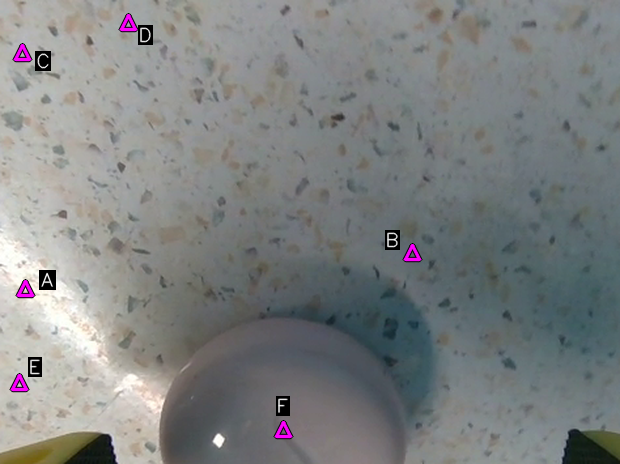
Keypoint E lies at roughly 112 mm from the camera.
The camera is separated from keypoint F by 94 mm.
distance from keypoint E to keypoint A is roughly 23 mm
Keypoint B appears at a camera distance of 104 mm.
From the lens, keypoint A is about 107 mm away.
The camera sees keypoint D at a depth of 94 mm.
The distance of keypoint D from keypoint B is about 68 mm.
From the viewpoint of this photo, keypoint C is 95 mm away.
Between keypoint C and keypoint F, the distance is 83 mm.
